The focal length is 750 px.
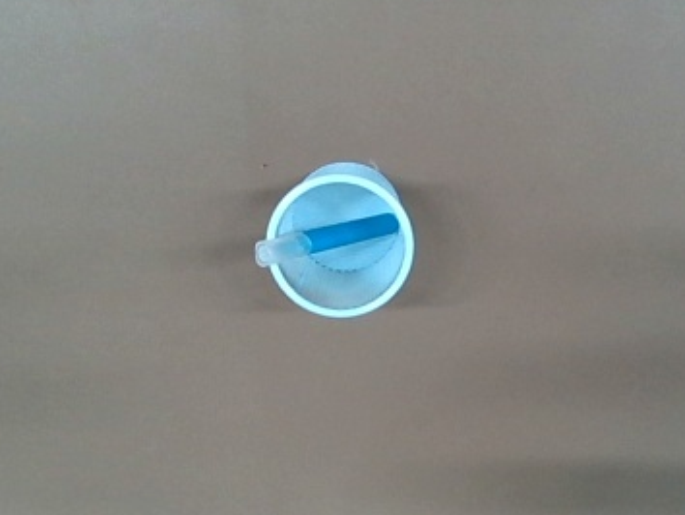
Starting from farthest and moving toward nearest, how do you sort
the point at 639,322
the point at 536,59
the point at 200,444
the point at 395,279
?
the point at 200,444 → the point at 639,322 → the point at 536,59 → the point at 395,279

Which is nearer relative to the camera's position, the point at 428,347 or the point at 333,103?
the point at 333,103

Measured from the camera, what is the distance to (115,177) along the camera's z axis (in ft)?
1.819

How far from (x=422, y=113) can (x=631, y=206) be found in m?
0.168

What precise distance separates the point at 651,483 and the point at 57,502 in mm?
488

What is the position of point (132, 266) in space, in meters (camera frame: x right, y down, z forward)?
(-0.157, 0.007, 0.570)

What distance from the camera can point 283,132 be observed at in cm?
54.0

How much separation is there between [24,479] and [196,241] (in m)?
0.253

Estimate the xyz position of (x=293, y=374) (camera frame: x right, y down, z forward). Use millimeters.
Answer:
(-38, 91, 584)

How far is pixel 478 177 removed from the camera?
54.1 centimetres

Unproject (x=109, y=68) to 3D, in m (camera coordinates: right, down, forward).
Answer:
(-0.163, -0.132, 0.536)

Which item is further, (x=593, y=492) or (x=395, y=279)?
(x=593, y=492)

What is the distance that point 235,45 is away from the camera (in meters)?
0.528

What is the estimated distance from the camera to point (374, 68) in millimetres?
527

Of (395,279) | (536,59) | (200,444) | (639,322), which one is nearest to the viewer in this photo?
(395,279)

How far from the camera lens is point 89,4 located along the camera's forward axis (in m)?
0.527

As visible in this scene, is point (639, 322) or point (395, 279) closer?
point (395, 279)

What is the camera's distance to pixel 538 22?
1.685ft

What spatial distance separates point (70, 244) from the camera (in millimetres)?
568

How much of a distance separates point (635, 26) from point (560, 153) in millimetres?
99

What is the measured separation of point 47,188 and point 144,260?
3.39 inches

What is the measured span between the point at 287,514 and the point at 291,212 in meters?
0.258

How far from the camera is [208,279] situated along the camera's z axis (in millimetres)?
569
